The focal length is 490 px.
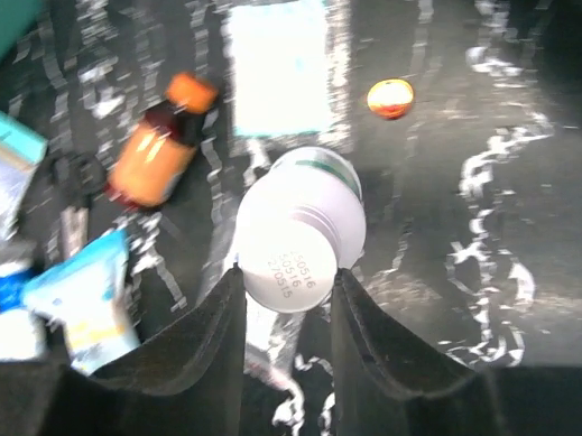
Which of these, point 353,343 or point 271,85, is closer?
point 353,343

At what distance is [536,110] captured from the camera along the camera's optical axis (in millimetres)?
295

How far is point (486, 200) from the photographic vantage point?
1.019 ft

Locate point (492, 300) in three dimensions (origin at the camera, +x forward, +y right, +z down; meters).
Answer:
(0.317, 0.133, 0.054)

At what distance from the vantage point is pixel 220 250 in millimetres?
371

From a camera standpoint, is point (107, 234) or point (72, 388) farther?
point (107, 234)

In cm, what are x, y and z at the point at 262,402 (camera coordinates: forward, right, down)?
(37.9, -2.2, 14.4)

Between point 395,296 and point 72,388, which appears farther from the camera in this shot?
point 395,296

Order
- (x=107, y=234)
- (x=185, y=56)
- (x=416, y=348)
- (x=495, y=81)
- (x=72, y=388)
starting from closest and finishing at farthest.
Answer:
(x=72, y=388), (x=416, y=348), (x=495, y=81), (x=185, y=56), (x=107, y=234)

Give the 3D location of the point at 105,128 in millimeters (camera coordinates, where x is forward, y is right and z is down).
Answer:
(390, -148, -72)

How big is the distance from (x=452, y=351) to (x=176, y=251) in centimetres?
21.7

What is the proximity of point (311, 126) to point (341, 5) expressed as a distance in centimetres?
8.2

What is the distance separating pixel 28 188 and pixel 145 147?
0.518 feet

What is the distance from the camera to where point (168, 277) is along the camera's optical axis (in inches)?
15.34

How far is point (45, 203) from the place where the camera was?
41.8 centimetres

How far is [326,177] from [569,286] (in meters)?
0.22

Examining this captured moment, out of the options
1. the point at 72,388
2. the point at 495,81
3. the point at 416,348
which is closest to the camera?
the point at 72,388

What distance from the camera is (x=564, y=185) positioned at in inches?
11.65

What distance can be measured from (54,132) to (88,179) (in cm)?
5.0

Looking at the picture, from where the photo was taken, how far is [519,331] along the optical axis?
0.32 m

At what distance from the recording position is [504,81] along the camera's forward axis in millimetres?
299

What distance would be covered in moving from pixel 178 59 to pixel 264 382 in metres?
0.25

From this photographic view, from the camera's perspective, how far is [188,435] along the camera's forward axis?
6.0 cm
